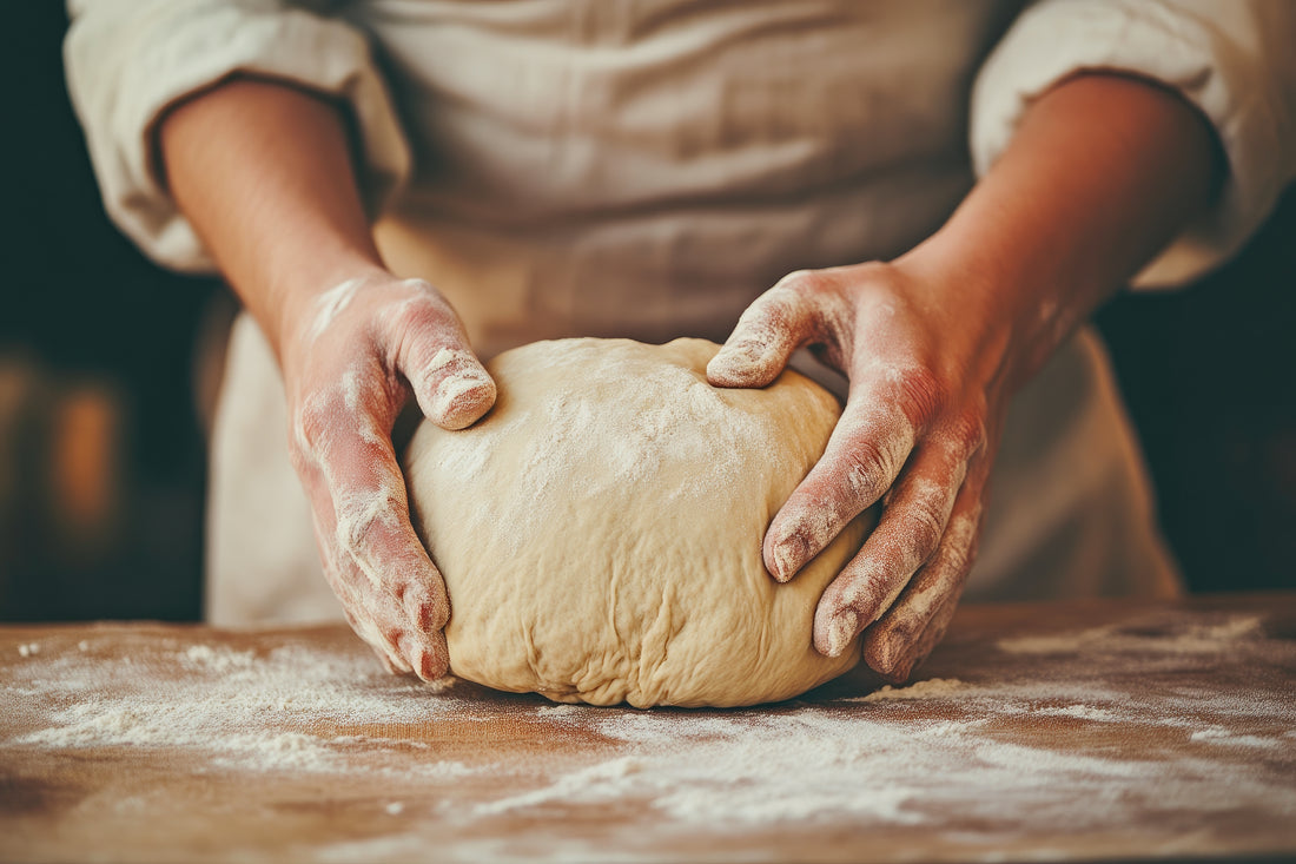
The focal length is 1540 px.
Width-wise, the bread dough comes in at nineteen centimetres.
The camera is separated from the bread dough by sixty-four centimetres.
